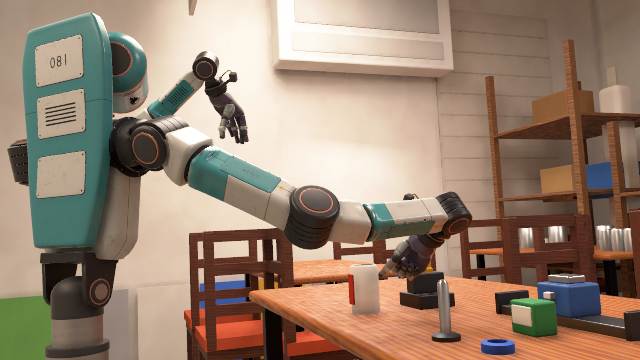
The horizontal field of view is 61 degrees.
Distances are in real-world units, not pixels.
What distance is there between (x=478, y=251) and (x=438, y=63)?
155.3 cm

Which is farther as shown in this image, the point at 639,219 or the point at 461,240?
the point at 461,240

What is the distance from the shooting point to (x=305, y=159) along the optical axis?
4.230 meters

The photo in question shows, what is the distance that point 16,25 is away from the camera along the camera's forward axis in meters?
3.661

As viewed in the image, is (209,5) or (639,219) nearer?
(639,219)

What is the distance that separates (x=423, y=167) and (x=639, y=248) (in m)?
2.975

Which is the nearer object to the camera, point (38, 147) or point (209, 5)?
point (38, 147)

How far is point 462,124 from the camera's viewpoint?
15.465 ft

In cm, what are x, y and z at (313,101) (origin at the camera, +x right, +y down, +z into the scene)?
(-5.2, -62.3, 430.2)

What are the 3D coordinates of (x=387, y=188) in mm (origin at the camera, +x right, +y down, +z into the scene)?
(553, 70, 4433)

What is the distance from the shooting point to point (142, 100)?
130.7 cm

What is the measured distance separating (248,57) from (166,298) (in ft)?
6.175

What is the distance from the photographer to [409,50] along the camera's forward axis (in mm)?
4357

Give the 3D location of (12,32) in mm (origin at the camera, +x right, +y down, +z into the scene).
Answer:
(-2072, -994, 3649)

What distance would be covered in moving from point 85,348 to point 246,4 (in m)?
3.564

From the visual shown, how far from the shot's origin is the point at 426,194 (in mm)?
4545

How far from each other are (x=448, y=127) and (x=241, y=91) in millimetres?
1802

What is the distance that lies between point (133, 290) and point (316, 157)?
165.6 centimetres

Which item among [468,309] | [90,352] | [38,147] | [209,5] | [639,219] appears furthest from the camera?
[209,5]

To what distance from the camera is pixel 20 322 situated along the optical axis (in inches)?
135.90

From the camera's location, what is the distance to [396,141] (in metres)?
4.505

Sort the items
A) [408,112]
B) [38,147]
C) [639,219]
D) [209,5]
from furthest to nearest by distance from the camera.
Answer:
[408,112]
[209,5]
[639,219]
[38,147]

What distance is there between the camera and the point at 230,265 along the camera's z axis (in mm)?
2443
